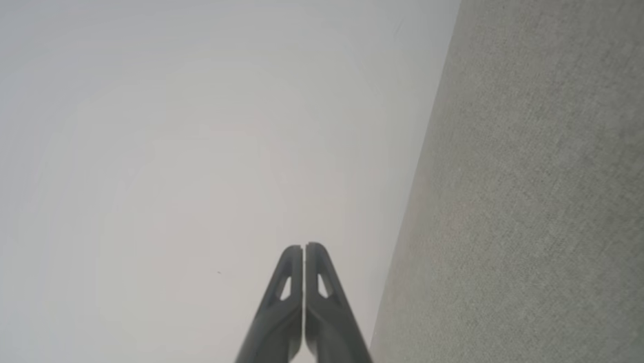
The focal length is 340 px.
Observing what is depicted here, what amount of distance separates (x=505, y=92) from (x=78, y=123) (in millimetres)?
645

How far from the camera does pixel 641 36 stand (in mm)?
152

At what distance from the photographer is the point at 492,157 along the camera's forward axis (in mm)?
259

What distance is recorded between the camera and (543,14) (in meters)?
0.216

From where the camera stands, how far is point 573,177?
0.184 meters

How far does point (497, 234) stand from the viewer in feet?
0.802

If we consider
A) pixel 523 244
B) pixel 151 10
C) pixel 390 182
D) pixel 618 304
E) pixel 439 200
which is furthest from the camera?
pixel 390 182

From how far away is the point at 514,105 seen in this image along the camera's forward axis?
0.238m

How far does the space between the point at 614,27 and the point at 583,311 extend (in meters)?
0.136

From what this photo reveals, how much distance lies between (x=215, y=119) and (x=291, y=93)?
142 mm

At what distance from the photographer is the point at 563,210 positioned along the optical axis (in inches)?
7.46

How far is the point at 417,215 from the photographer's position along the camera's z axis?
414 mm

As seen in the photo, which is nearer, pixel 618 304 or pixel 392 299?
pixel 618 304

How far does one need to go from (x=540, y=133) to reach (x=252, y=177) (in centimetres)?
52.4

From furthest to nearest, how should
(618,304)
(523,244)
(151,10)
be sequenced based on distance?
(151,10), (523,244), (618,304)

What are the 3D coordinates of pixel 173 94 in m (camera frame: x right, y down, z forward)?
(-0.252, -0.148, 0.569)

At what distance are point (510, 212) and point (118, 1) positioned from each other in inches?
22.82

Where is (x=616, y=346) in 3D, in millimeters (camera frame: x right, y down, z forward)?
(133, 74, 156)

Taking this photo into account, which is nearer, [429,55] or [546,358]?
[546,358]

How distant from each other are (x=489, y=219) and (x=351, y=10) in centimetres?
40.8

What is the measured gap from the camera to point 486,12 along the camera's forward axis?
11.25 inches

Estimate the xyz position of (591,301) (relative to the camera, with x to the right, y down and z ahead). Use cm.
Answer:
(13.0, 5.8, 16.9)

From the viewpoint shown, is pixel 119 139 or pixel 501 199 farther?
pixel 119 139
